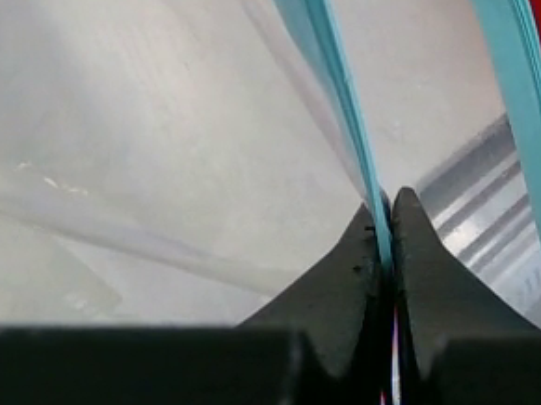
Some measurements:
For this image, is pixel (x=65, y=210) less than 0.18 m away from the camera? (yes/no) no
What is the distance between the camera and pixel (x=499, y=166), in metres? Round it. Estimated at 0.47 m.
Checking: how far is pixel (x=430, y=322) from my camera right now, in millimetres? Looks like 83 mm.
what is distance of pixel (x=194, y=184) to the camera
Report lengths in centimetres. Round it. Pixel (x=194, y=184) sits about 36 cm away.
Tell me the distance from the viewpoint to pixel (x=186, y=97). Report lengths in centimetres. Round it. Around 34 cm.
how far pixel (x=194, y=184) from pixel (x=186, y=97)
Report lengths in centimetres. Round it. My estimate is 4 cm.
